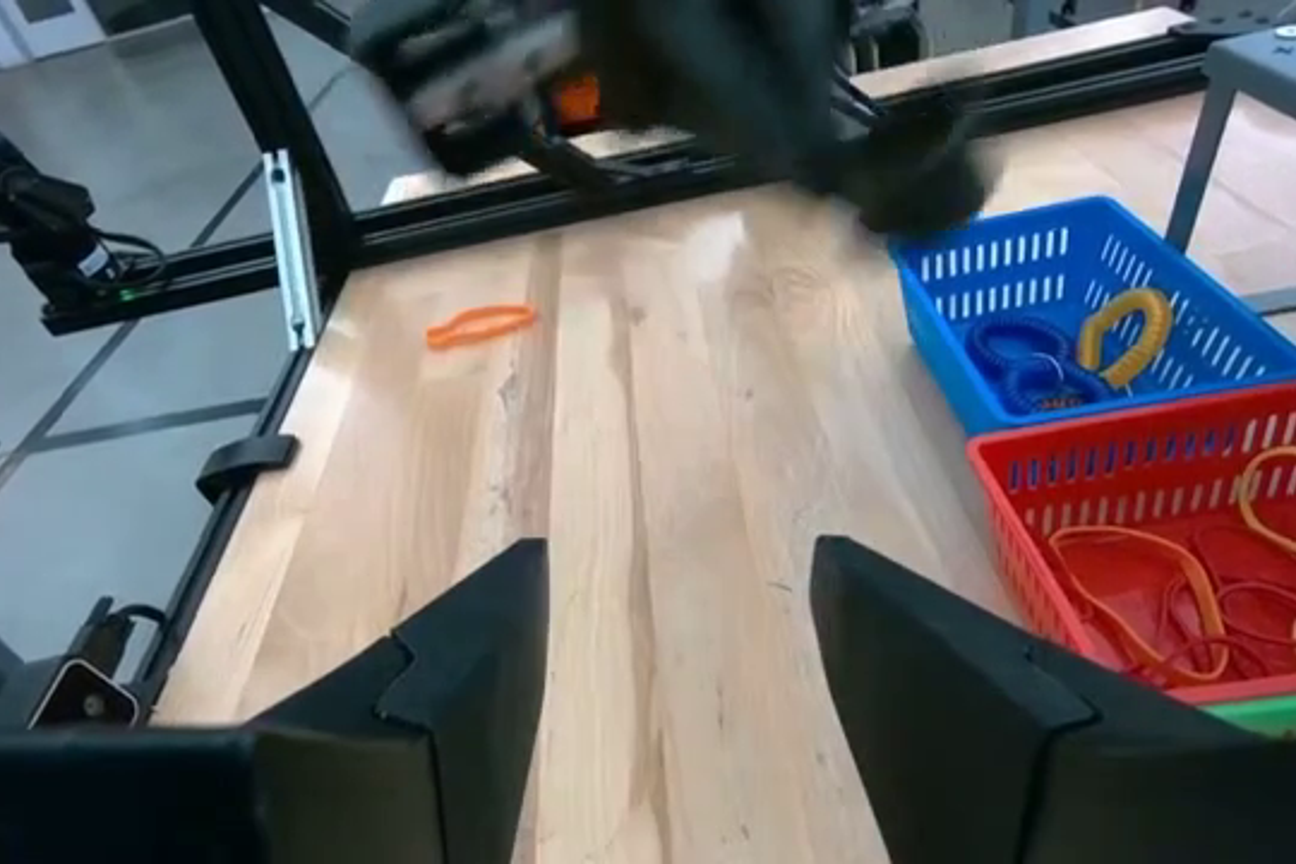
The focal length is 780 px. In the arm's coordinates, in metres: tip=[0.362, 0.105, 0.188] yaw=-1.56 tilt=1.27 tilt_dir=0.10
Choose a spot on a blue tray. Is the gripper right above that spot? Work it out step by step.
Blue tray: at (1040, 262)
Going straight down, the gripper lands: below the image
Gap right in the image ~ 0.187 m
Gap up in the image ~ 0.310 m
Image right, in the arm's axes = (cos(yaw), sin(yaw)) = (cos(-1.56), sin(-1.56)) = (0.011, -1.000)
Image up, in the arm's axes = (-sin(yaw), cos(yaw)) = (1.000, 0.011)
Move = gap right * image right + gap up * image up = 0.187 * (0.011, -1.000) + 0.310 * (1.000, 0.011) = (0.312, -0.184) m
New position = tip + move = (0.362, 0.105) + (0.312, -0.184) = (0.674, -0.079) m
Length of the move = sqrt(0.312**2 + (-0.184)**2) = 0.362 m
Lined up (within 0.02 m)? 0.362 >= 0.02, so no
